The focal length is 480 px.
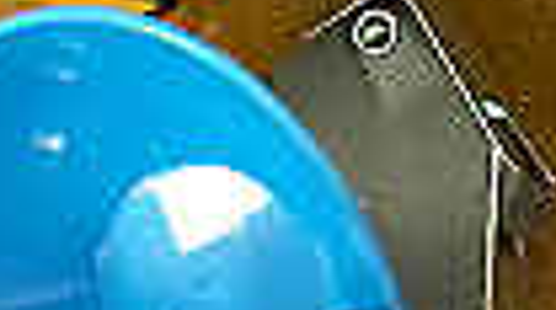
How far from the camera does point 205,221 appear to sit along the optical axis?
0.604 ft

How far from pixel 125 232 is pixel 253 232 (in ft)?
0.193

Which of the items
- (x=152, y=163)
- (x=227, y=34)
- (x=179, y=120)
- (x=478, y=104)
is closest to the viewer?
(x=179, y=120)

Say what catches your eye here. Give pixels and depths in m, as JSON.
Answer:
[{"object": "blue bowl", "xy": [114, 221], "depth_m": 0.201}]

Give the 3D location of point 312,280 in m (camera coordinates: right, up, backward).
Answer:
(0.012, -0.041, -0.162)

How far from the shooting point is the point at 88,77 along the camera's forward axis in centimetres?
15.4

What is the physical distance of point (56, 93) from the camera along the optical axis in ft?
0.522

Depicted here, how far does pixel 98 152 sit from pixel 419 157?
44.5cm

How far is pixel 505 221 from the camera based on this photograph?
21.18 inches

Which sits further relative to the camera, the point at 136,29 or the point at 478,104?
the point at 478,104

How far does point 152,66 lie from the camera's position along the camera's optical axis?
141 mm

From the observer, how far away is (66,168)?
0.180m

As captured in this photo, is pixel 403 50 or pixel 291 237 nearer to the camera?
pixel 291 237

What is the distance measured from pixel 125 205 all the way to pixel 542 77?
73.6cm

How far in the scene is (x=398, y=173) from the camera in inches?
22.69

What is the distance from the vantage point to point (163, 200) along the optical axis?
19.3cm

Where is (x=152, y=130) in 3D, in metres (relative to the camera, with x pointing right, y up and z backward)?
(-0.045, 0.009, -0.174)

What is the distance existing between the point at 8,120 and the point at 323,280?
0.117 m
